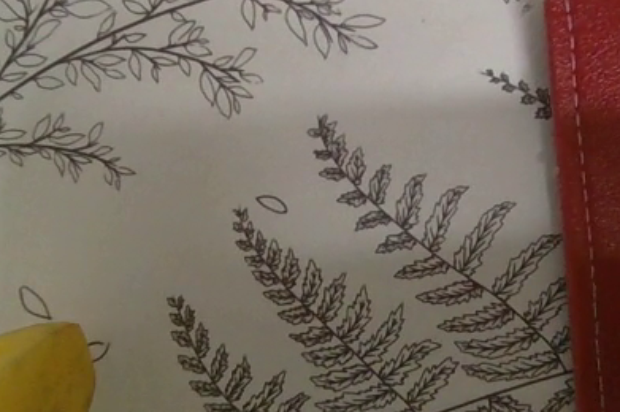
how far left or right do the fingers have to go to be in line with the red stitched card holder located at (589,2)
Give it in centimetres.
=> 3.0 right
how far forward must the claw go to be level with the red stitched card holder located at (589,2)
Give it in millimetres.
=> 26
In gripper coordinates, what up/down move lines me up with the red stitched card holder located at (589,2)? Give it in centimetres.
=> 4.6 up
